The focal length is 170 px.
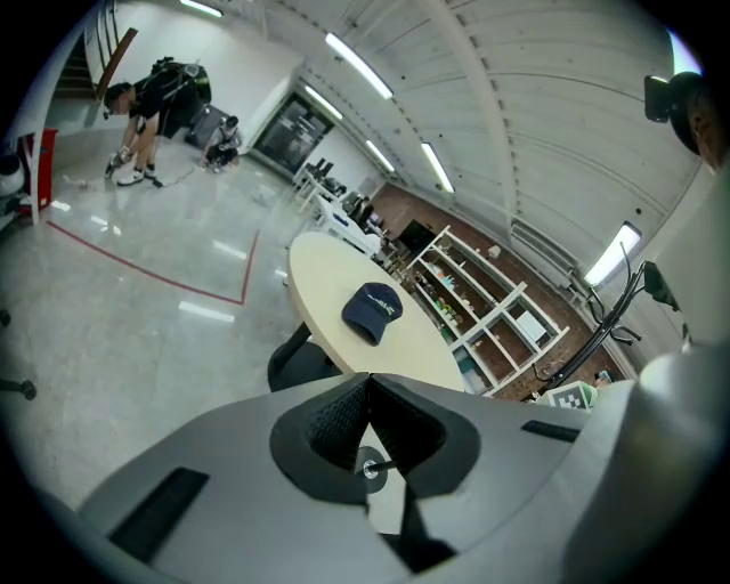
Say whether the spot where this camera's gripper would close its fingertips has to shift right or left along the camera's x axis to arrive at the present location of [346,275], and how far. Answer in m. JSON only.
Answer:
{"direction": "left", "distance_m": 0.088}

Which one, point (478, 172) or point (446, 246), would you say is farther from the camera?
point (446, 246)

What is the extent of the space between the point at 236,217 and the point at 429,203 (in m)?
4.98

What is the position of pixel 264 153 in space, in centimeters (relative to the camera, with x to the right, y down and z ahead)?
(-333.1, -440.8, 423.5)

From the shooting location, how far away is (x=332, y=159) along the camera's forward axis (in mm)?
4876

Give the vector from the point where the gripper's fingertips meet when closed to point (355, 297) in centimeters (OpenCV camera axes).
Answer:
(-4.4, -3.3, 39.3)

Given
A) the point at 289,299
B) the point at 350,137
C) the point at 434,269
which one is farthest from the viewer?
the point at 350,137

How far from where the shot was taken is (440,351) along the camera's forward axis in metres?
0.78

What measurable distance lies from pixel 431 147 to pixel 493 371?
13.398ft

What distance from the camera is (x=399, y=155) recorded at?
426.2 centimetres

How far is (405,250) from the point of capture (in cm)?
457.4

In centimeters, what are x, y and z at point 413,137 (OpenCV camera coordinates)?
(96.9, -323.2, 290.7)

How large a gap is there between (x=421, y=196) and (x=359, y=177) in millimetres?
2279

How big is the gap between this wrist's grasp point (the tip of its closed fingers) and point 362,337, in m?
0.32

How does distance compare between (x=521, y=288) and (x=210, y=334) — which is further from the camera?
(x=521, y=288)

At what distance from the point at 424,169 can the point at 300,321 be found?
15.526 feet

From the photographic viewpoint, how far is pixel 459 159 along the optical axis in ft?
8.23

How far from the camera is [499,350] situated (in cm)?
267.2

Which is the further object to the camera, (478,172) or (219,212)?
(478,172)

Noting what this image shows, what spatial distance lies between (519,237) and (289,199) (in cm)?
493.6

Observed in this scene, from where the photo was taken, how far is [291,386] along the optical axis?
888mm

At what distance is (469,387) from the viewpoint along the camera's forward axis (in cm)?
256.0

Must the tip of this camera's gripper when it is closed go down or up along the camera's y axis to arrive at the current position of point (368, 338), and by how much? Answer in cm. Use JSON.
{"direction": "down", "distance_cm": 7.2}

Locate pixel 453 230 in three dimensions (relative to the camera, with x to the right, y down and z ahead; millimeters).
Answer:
(2202, -1519, 4072)

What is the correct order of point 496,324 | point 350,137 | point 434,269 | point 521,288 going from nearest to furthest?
point 521,288
point 496,324
point 434,269
point 350,137

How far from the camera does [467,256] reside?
356.2 centimetres

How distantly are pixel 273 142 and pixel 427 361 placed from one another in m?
6.91
